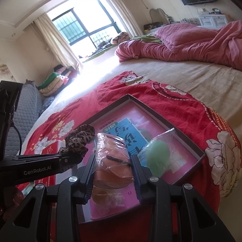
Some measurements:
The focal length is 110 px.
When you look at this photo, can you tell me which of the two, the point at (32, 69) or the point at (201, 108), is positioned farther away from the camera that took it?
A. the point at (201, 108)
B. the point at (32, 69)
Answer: B
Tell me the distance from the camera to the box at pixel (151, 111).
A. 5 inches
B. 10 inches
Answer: B
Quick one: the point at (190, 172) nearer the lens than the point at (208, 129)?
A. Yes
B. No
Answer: A
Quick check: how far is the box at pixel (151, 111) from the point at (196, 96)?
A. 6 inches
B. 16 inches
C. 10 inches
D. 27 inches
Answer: A
